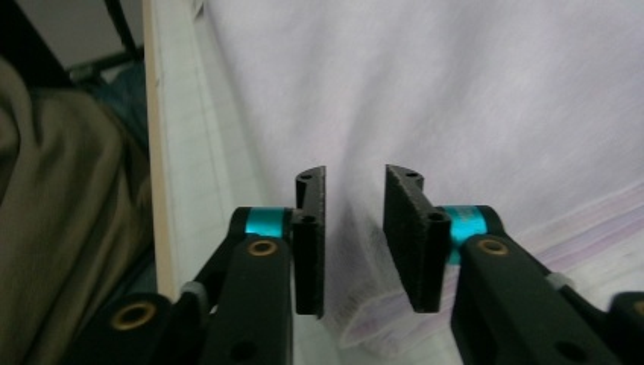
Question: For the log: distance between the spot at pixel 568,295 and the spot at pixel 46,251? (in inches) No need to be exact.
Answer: ~11 inches

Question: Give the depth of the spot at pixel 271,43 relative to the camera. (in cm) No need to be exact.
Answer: 21 centimetres from the camera.

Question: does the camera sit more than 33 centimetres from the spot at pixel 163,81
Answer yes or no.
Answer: no

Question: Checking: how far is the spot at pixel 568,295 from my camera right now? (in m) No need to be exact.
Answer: Roughly 0.06 metres.

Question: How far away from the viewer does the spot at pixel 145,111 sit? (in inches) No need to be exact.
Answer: Close to 14 inches.

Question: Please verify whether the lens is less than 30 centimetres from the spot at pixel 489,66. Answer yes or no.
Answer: yes

